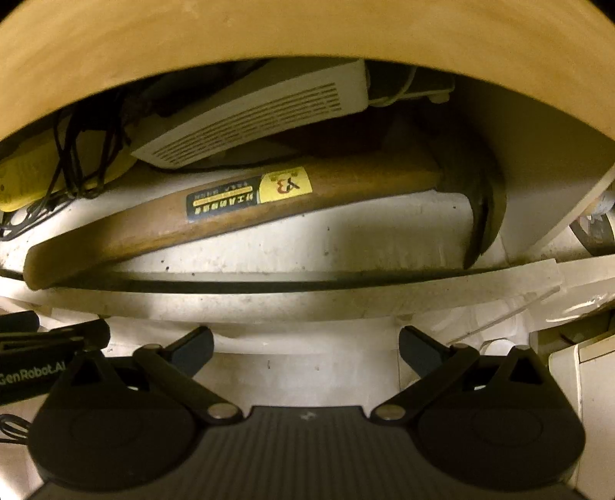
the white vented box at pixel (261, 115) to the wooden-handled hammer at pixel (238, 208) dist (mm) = 49
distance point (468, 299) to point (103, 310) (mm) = 194
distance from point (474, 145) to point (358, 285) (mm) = 123
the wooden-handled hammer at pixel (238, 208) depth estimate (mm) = 135
